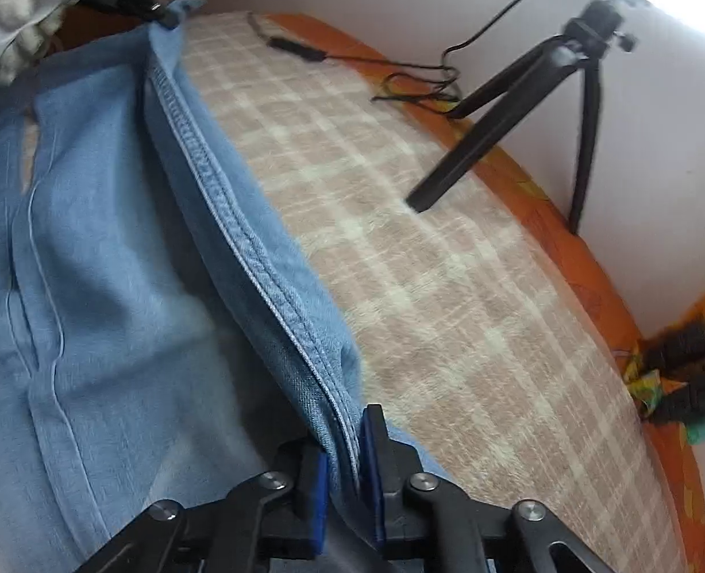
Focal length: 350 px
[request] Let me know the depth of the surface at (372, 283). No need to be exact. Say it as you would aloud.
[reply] two hundred four millimetres
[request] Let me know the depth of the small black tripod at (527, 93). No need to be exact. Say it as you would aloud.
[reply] one hundred eighty-one millimetres
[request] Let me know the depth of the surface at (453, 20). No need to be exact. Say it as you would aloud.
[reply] two hundred fifty millimetres
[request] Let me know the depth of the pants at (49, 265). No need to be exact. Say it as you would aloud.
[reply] one hundred twenty-two millimetres
